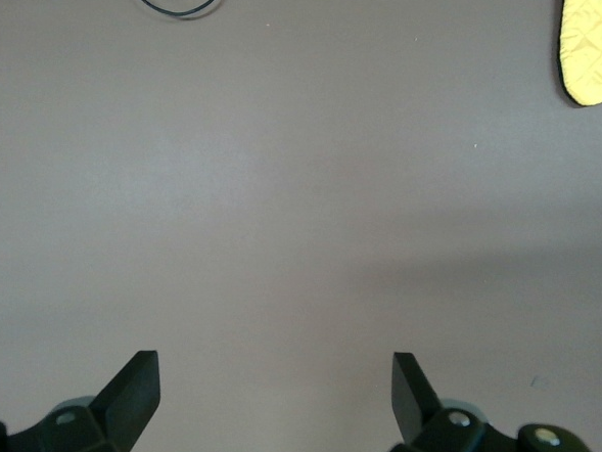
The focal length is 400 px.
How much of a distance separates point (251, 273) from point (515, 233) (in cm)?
40.7

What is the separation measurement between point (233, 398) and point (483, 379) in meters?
0.40

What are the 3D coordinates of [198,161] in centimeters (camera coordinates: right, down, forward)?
(-15.6, -9.9, 60.3)

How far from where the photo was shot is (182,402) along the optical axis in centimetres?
63.7

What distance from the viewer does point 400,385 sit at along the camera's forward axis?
0.454 ft

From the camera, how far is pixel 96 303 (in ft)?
2.06

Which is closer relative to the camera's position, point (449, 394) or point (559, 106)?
point (559, 106)

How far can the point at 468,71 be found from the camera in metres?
0.58

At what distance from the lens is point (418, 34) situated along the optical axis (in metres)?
0.58

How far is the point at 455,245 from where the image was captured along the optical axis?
0.60 meters

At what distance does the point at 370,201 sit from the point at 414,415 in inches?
19.39

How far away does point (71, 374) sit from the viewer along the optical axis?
640mm

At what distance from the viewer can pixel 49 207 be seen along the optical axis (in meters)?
0.62

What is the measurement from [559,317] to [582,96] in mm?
330

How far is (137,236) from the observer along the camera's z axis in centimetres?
61.6

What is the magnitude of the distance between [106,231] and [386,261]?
438 millimetres

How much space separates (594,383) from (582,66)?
0.48 meters

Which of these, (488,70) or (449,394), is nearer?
(488,70)

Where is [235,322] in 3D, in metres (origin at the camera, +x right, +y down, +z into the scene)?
(-0.103, 0.152, 0.622)

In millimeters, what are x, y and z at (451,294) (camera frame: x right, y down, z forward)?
(231, 105, 608)
